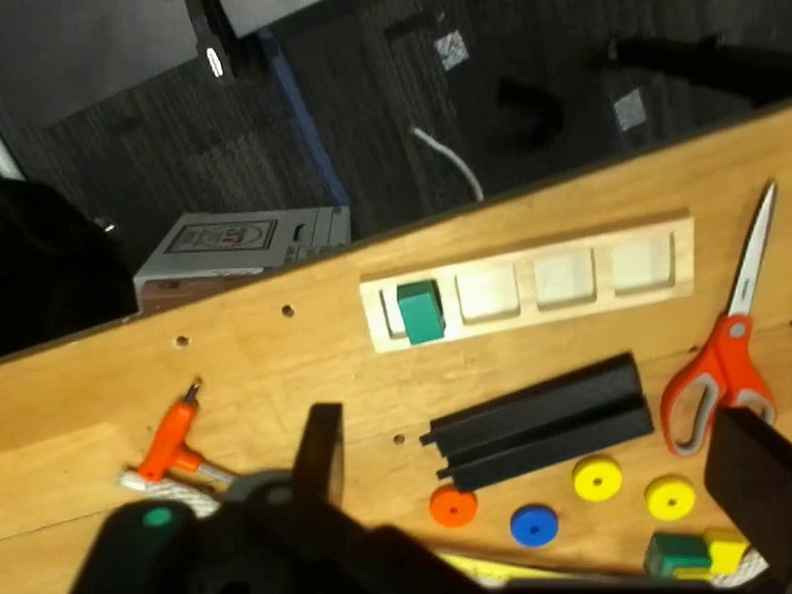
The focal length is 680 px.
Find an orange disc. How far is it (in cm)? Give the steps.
Pixel: (454, 506)
Edge pixels: (431, 499), (473, 515)
Apparent size = √((473 − 431)² + (515 − 499)²) = 45 px
Physical size ≈ 3.7 cm
Distance = focal length × physical size / apparent size = 680 × 3.7 / 45 = 55.9 cm
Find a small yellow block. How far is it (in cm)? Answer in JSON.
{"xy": [722, 538], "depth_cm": 55.5}
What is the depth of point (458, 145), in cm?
128.6
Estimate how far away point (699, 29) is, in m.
1.187
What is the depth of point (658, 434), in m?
0.516
